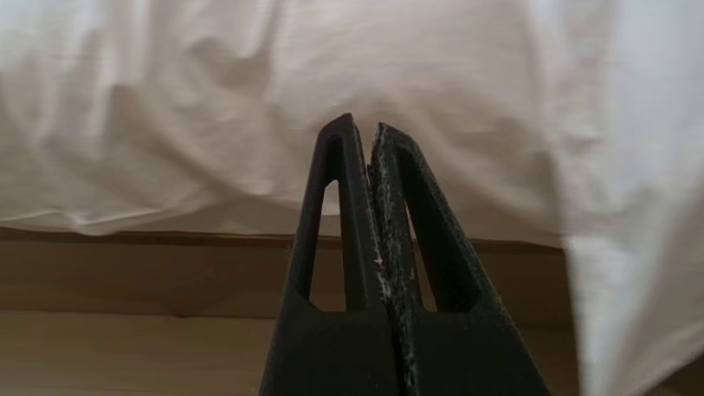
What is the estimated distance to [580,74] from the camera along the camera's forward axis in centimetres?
42.8

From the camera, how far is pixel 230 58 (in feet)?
1.59

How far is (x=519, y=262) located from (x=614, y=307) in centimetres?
38.1

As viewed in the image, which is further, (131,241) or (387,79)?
(131,241)

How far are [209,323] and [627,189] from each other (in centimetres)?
72.0

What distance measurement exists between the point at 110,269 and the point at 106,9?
484 mm

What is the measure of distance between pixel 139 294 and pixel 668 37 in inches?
31.48

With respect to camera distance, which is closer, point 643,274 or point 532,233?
point 643,274

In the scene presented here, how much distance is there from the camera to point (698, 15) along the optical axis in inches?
15.24

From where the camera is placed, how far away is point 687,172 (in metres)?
0.37

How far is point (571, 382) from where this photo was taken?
0.87 m

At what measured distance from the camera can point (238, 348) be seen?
908 millimetres

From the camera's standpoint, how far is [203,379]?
2.868 ft

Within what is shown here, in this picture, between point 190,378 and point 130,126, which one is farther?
point 190,378

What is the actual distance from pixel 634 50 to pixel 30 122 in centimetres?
49.0

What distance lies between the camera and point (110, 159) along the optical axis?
0.49 m

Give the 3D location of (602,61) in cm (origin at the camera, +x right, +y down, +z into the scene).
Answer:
(18.6, -10.2, 42.5)

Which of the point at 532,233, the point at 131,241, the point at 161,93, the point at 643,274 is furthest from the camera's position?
the point at 131,241

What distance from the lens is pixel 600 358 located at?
40.9cm

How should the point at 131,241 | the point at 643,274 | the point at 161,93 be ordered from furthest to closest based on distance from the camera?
the point at 131,241, the point at 161,93, the point at 643,274

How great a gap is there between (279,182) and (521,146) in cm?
21.7

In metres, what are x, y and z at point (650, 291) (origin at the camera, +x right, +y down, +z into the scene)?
(0.200, 0.062, 0.392)

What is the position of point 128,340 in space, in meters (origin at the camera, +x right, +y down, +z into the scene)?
(-0.362, 0.230, 0.911)
